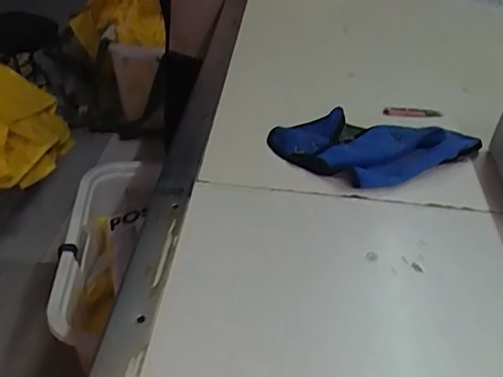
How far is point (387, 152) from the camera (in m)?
0.817
